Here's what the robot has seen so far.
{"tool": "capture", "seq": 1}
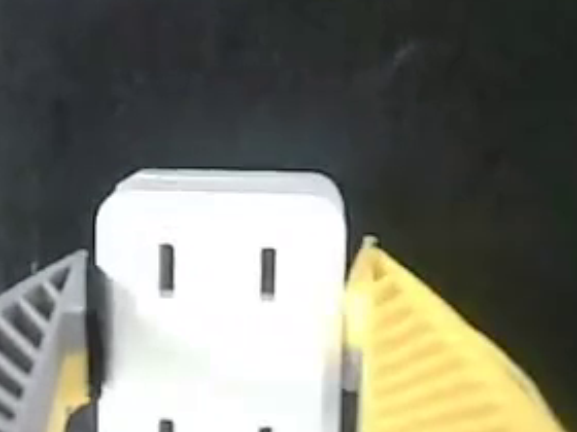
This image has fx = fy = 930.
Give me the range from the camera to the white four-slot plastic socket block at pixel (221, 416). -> The camera is 11.8 centimetres from the white four-slot plastic socket block at pixel (221, 416).
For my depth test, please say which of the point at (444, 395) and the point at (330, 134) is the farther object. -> The point at (330, 134) is further.
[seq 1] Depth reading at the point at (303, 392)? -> Approximately 11.8 centimetres.
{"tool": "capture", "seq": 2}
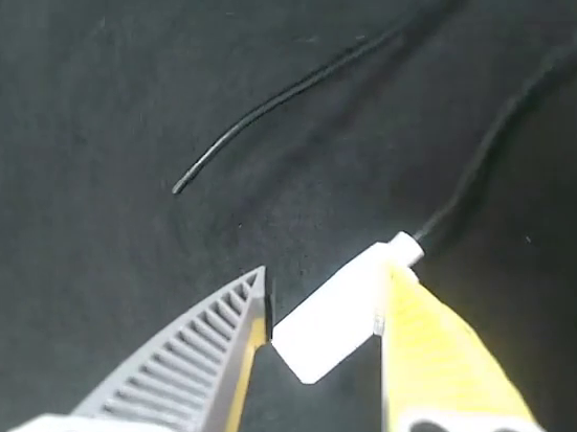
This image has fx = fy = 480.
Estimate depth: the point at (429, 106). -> 17.1 centimetres, roughly.
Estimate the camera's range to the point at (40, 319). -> I'd say 18.8 centimetres.
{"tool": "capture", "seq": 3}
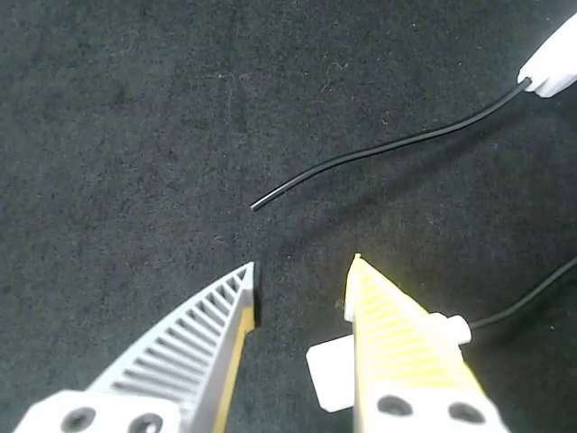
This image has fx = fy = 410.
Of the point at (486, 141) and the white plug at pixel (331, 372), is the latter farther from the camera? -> No.
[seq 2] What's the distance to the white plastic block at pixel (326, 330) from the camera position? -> 14.6 centimetres from the camera.
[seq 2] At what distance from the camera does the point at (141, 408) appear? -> 8.1 centimetres from the camera.
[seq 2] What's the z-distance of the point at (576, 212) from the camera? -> Close to 16.5 centimetres.
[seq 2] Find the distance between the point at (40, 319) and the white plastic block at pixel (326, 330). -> Estimated: 11.6 centimetres.
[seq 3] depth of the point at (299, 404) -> About 15.3 centimetres from the camera.
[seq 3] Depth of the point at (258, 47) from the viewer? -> It's 20.5 centimetres away.
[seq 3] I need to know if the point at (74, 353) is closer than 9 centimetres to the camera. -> No.
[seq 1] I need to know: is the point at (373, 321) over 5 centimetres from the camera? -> Yes.
